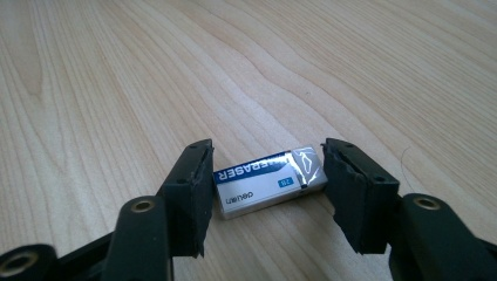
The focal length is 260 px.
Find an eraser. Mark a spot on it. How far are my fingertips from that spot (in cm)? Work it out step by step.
Where the fingertips would meet: at (268, 155), depth ≈ 11.2 cm
Eraser: at (261, 183), depth ≈ 8.4 cm
Ahead = object depth − fingertip depth = 8.4 − 11.2 = -2.8 cm
Right of the fingertips ≈ -0.4 cm
Down from the fingertips ≈ 0.8 cm
Distance = √(ahead² + right² + down²) = √((-2.8)² + (-0.4)² + 0.8²) = 2.9 cm
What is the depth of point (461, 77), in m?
0.142
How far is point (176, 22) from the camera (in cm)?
16.5
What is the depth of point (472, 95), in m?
0.135
